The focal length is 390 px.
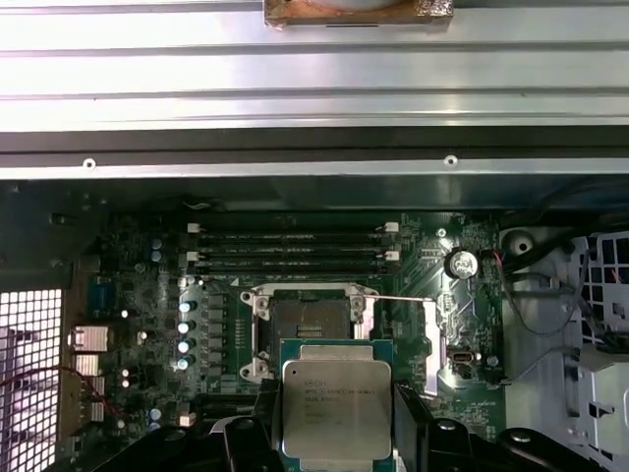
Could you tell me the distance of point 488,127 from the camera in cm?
14.4

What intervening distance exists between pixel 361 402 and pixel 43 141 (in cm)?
15.8

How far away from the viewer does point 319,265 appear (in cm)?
29.0

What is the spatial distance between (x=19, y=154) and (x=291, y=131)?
0.11m

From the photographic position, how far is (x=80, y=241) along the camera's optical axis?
23.7cm

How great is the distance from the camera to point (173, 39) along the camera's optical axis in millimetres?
328

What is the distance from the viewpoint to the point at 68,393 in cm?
25.9

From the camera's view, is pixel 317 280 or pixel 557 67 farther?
pixel 557 67

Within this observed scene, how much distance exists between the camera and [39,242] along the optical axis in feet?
0.68

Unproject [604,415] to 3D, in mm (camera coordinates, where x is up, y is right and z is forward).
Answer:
(-92, 153, 202)

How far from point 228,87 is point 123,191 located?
0.472 ft

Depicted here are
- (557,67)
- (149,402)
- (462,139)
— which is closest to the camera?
(462,139)

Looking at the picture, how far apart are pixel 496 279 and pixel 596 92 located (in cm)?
18.0

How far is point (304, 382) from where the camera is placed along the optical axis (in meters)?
0.15

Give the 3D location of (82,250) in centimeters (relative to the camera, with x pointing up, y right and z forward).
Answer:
(-0.6, -14.7, 24.3)

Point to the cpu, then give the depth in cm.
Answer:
[335,408], 14.6 cm

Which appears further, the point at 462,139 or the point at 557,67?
the point at 557,67

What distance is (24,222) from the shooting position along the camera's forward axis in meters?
0.19
